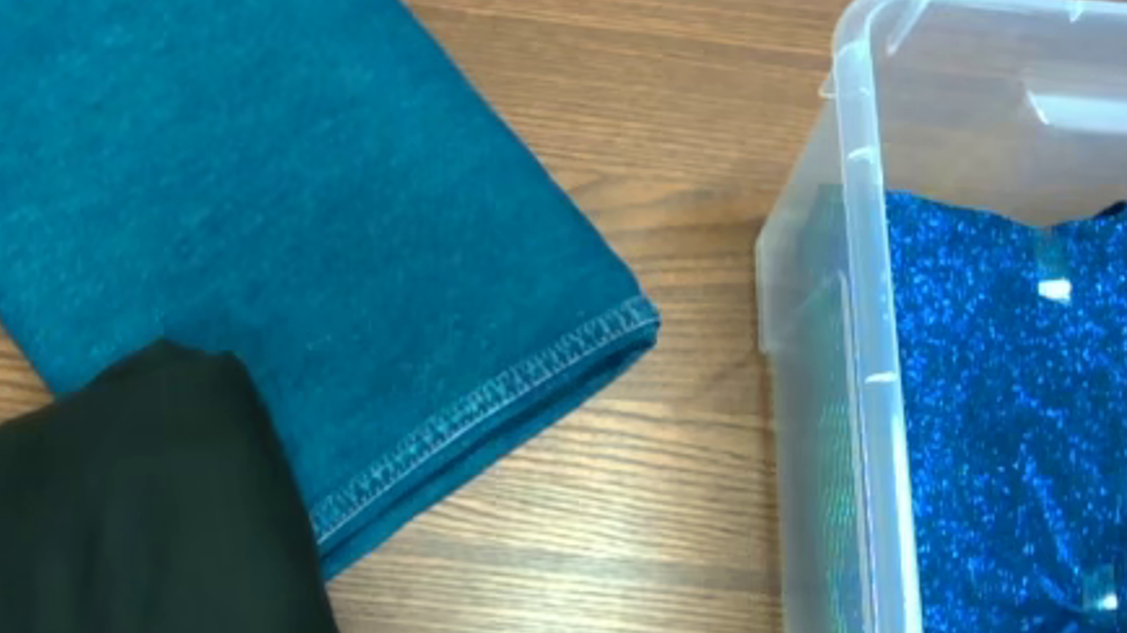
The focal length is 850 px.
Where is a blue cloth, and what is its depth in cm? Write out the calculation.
Pixel: (203, 162)
Edge pixels: (53, 386), (446, 59)
Size in the image = √((446 − 53)² + (386 − 59)²) = 511 px
Real size ≈ 21.8 cm
Depth = focal length × real size / size in the image = 850 × 21.8 / 511 = 36.3 cm
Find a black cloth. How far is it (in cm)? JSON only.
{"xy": [128, 597], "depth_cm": 28.8}
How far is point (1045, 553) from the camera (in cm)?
33.7
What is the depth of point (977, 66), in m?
0.323
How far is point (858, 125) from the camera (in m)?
0.284
